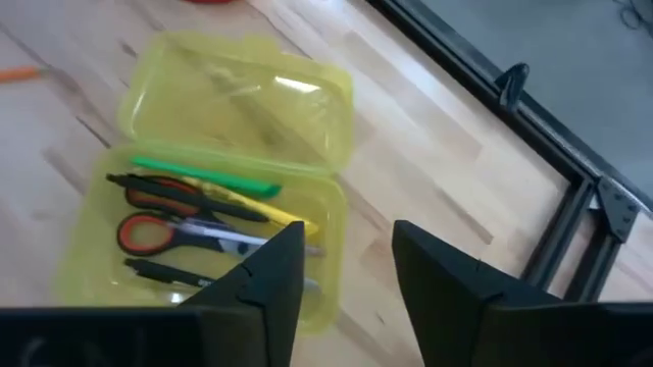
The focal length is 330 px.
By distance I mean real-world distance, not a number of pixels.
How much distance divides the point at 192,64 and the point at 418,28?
0.289m

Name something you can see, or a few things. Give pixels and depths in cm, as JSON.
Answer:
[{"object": "black frame rail", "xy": [547, 146], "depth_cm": 42.1}, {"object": "green pen", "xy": [205, 176], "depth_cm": 31.6}]

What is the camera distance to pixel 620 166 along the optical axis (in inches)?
18.11

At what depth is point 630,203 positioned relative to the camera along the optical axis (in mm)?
413

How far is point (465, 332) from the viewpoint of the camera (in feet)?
0.215

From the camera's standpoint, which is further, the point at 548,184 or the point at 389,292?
the point at 548,184

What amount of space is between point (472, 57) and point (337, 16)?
7.39 inches

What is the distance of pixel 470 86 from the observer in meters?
0.434

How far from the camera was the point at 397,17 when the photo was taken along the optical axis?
1.442 feet

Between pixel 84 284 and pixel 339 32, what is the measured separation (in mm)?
385

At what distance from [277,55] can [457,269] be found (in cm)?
37.2

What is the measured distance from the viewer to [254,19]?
40.1 cm

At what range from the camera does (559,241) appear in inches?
14.86

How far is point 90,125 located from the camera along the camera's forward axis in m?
0.320

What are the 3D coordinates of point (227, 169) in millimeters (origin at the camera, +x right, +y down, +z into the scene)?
(-99, -14, 334)

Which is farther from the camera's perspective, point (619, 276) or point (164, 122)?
point (619, 276)

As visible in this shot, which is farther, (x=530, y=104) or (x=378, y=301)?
(x=530, y=104)

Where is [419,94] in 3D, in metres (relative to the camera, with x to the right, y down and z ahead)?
(0.120, -0.114, 0.418)
